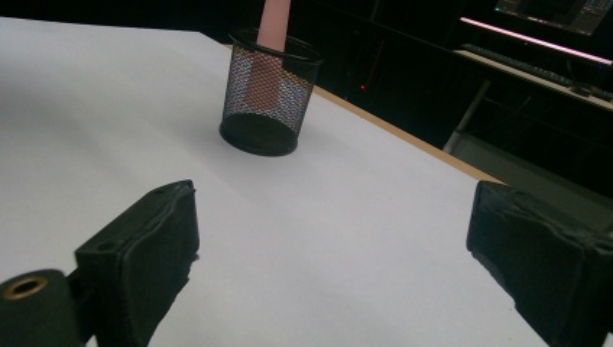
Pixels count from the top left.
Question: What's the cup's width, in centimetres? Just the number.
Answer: 7.4

